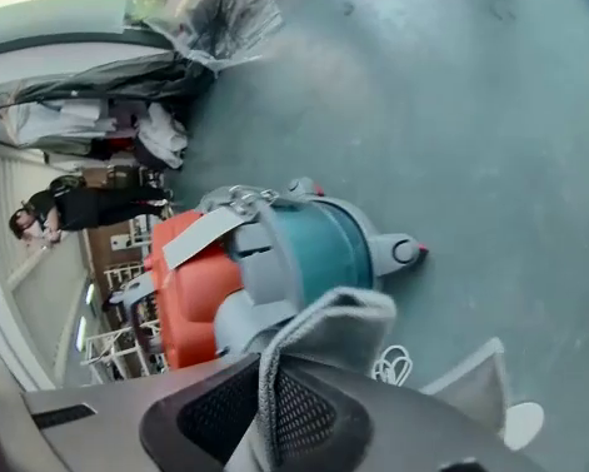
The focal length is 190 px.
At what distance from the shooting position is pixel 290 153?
46.9 cm

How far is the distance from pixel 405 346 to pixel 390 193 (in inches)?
10.76

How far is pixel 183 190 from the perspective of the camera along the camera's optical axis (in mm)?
1096

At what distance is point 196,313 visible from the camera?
0.118m

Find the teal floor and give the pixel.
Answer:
(489, 122)

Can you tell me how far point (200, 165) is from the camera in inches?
34.18

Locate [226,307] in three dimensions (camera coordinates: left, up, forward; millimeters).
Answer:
(49, -53, 127)

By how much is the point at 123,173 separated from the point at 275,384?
3.774m

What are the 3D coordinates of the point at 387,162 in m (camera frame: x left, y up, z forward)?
(-0.164, 0.130, 0.319)

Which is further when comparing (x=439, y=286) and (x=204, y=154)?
(x=204, y=154)

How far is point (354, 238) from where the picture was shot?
10.84 inches

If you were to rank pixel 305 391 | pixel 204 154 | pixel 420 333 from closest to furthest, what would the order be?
pixel 305 391, pixel 420 333, pixel 204 154

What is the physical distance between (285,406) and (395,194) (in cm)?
33.6

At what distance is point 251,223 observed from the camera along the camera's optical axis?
0.163m

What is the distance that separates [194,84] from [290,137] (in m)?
0.796

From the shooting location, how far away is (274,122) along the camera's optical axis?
0.500 meters

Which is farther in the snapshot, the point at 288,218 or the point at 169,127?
the point at 169,127

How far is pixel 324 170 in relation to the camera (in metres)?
0.408
